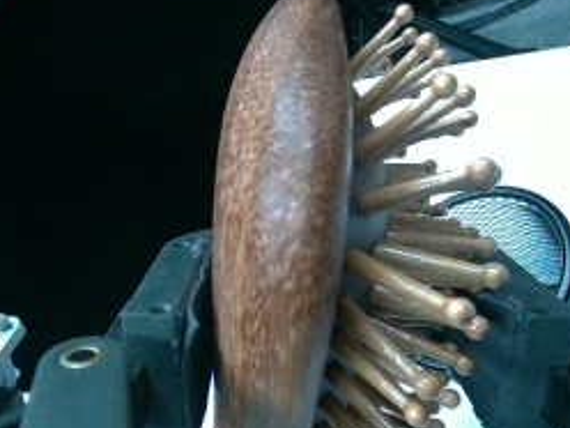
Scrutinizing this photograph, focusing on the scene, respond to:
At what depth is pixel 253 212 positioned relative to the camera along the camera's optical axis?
0.215 feet

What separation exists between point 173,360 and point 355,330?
0.028 meters

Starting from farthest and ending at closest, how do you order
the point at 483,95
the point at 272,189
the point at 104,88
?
the point at 104,88 → the point at 483,95 → the point at 272,189

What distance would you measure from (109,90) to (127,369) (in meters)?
1.186

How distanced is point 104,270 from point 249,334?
48.31 inches

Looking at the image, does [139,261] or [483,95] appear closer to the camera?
[483,95]

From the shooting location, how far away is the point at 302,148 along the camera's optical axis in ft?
0.214

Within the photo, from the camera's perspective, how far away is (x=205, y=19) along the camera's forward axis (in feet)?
4.176

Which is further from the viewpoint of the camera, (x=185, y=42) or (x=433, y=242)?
(x=185, y=42)

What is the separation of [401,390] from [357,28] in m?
1.498

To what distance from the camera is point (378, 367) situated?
0.077 metres

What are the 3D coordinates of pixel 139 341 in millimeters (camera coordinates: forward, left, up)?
(73, 22, -19)

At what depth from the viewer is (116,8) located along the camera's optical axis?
1.130 m

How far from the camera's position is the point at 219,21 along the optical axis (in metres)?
1.298

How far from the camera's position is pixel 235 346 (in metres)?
0.070

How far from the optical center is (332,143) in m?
0.066

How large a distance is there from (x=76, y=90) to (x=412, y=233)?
1.159 m

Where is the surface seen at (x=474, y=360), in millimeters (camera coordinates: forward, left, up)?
(83, -32, -25)

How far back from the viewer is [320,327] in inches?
2.64

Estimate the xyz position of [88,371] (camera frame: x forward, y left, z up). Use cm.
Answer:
(6.6, 2.7, -2.1)

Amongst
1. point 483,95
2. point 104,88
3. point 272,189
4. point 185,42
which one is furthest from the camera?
point 185,42

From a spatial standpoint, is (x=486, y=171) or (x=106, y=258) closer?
(x=486, y=171)
